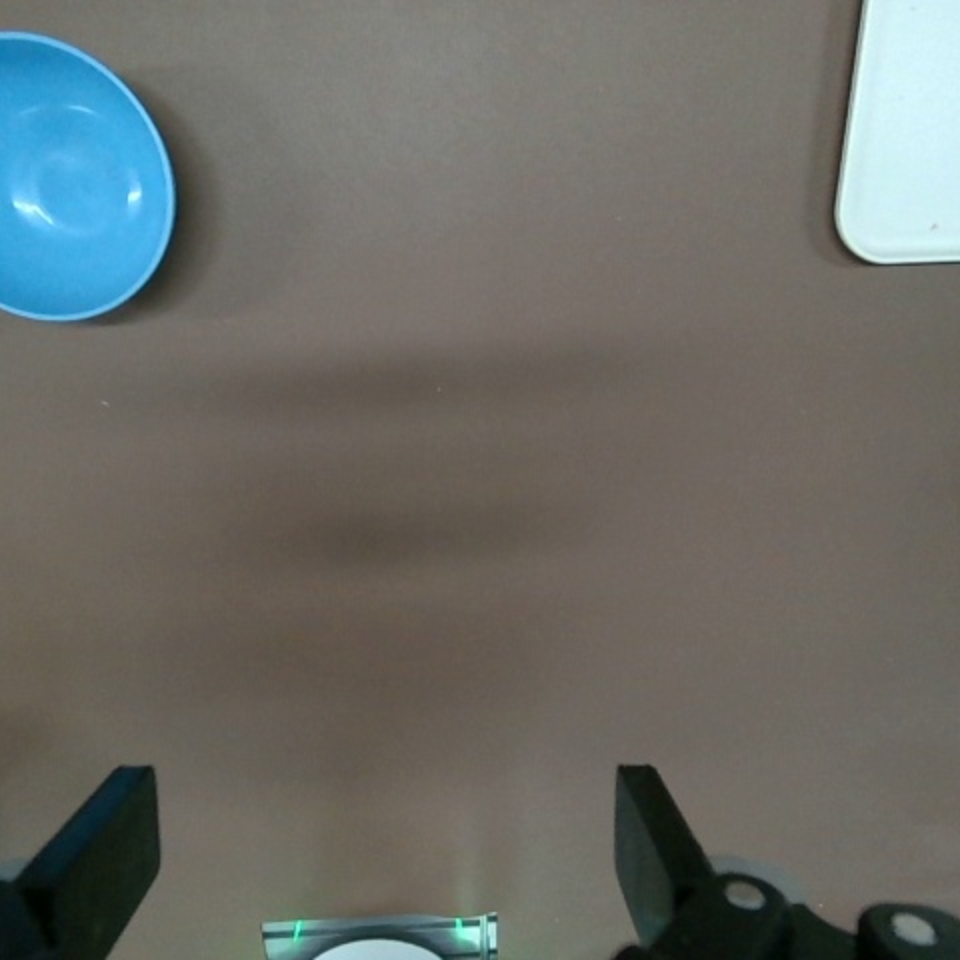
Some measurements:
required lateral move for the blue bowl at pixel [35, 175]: Left.
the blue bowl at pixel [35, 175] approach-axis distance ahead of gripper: 27.5 centimetres.
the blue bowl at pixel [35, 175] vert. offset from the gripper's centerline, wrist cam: Up by 21.1 centimetres.
